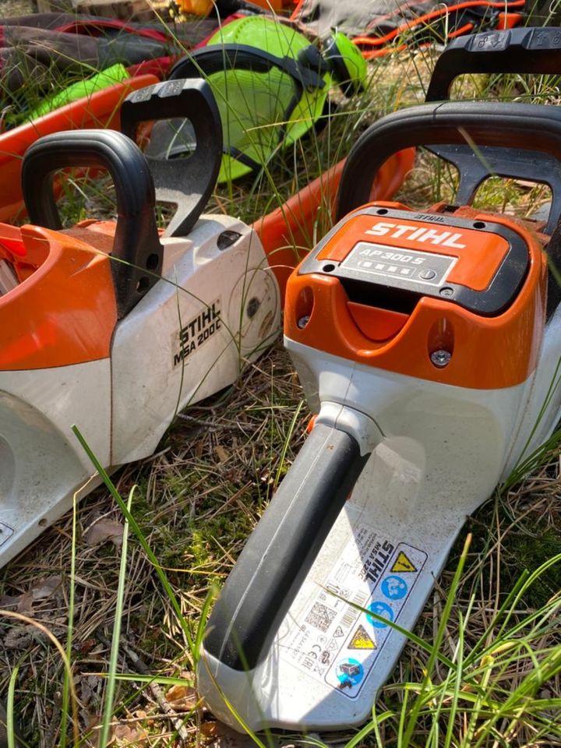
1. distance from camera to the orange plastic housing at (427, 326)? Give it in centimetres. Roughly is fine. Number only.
54
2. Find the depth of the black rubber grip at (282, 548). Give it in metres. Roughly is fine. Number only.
0.53
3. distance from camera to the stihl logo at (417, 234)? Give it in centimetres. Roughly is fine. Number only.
58
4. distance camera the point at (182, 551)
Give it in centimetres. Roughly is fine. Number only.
68
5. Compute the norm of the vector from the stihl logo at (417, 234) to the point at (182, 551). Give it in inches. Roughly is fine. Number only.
10
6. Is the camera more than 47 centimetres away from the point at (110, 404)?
yep
